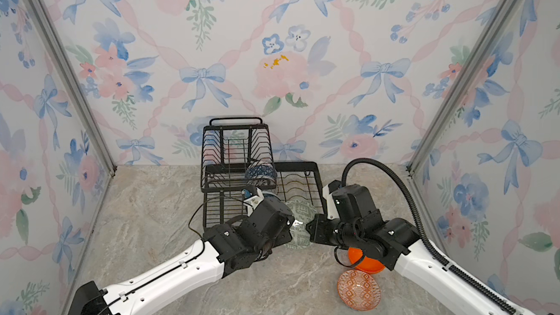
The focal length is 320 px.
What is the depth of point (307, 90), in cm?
101.1
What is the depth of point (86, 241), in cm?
107.7
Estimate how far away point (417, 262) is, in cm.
50.1
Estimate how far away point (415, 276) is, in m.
0.51
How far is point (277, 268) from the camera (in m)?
0.97
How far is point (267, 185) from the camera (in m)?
0.84
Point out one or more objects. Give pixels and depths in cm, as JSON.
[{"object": "red patterned bowl", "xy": [358, 290], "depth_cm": 90.4}]
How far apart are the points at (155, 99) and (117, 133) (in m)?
0.21
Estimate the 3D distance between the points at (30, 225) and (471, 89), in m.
1.29
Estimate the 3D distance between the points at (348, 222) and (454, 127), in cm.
70.9
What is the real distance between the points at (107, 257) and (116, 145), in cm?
43.4
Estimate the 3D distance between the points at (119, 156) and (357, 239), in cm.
98.0
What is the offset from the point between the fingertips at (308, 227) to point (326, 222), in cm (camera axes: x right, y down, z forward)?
2.0, -2.0, -9.9
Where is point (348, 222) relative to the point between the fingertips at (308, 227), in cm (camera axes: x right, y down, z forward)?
3.8, -2.5, -19.0
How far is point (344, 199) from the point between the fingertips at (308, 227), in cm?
21.7
